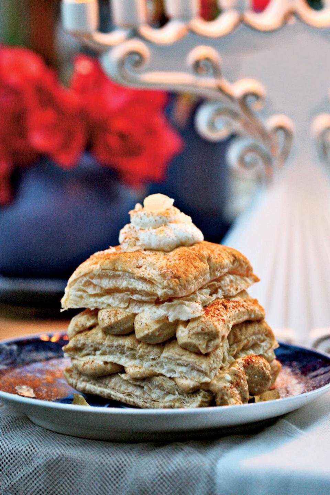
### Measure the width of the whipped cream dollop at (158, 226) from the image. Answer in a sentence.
A gripper closing on the whipped cream dollop at (158, 226) needs an opening of about 1.4 inches.

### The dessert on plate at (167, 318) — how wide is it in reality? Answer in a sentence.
The real-world width of the dessert on plate at (167, 318) is close to 3.8 inches.

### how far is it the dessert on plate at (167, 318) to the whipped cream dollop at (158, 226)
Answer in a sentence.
The real-world distance between the dessert on plate at (167, 318) and the whipped cream dollop at (158, 226) is approximately 1.9 inches.

